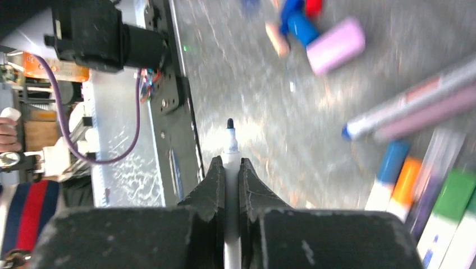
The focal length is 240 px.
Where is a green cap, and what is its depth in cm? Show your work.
Position in the image: (460, 183)
Edges: (445, 217), (464, 173)
Span in the image = √((464 - 445)² + (217 - 173)²) = 48 px
True span ≈ 2.9 cm
Depth = focal length · true span / span in the image = 240 · 2.9 / 48 = 14.5 cm
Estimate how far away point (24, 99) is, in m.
2.54
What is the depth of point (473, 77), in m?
0.13
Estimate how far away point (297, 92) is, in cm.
22.4
